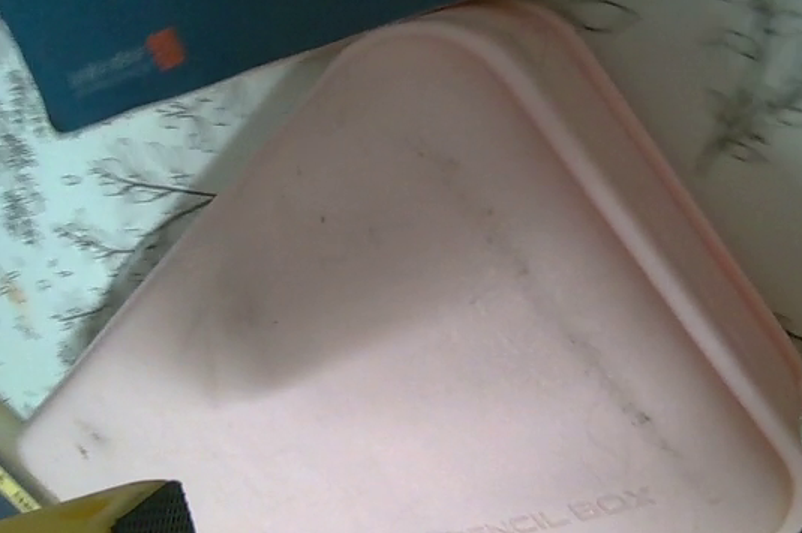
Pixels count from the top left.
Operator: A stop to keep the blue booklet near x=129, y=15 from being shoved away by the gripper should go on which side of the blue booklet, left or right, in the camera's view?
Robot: Left.
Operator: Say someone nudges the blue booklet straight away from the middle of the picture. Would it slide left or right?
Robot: Left.
